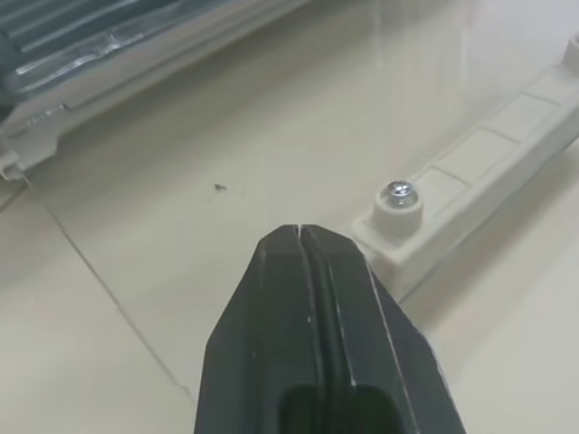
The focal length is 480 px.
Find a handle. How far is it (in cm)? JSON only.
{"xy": [500, 149], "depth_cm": 14.3}
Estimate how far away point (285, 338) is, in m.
0.06
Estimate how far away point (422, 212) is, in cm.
13.0
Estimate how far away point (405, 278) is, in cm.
12.8
